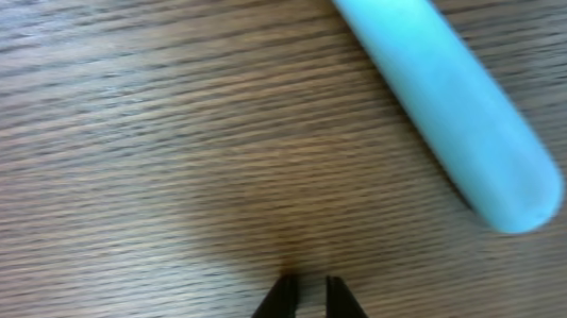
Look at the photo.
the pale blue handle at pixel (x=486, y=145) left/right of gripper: right
